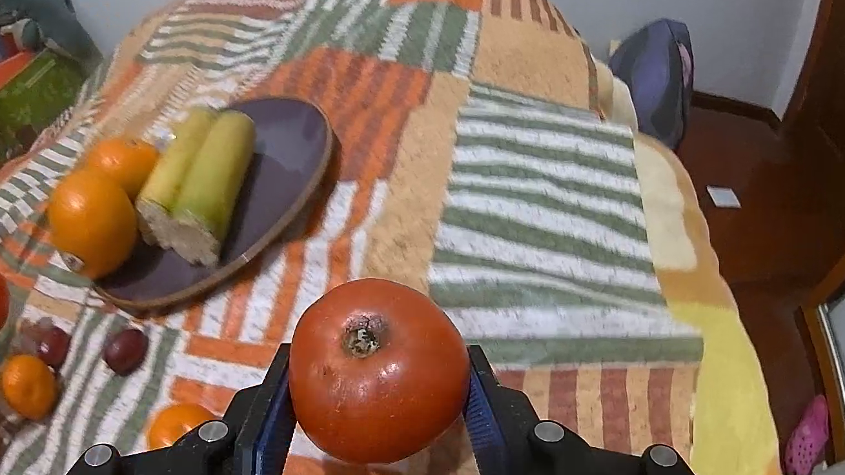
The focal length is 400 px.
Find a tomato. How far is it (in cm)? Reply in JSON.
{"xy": [379, 368], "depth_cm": 8.6}
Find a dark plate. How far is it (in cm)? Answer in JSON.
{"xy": [293, 130], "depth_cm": 26.0}
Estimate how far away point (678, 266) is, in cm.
19.0
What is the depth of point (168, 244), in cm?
22.8
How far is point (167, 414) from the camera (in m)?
0.136
